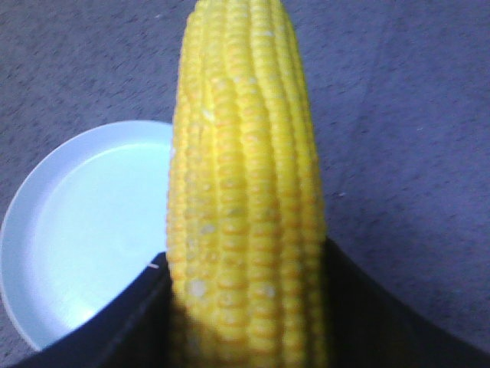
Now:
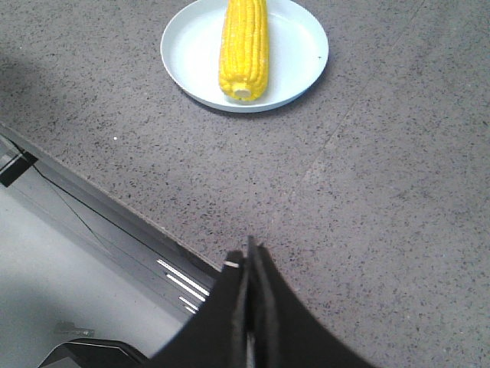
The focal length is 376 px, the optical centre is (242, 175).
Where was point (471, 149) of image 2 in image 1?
out of view
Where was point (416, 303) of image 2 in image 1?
out of view
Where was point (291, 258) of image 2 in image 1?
out of view
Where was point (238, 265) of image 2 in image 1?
on the gripper
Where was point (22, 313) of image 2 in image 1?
out of view
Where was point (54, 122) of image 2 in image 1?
out of view
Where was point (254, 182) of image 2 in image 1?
out of view
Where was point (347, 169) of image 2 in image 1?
out of view
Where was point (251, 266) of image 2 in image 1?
on the gripper
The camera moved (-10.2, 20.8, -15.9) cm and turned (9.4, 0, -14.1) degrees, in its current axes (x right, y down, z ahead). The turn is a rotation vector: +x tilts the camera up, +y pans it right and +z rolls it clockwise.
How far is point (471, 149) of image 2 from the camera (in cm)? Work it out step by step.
In image 1: out of view, so can't triangulate
Estimated depth ≈ 37.3 cm
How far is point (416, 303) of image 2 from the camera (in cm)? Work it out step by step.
In image 1: out of view, so can't triangulate
Estimated depth ≈ 29.8 cm
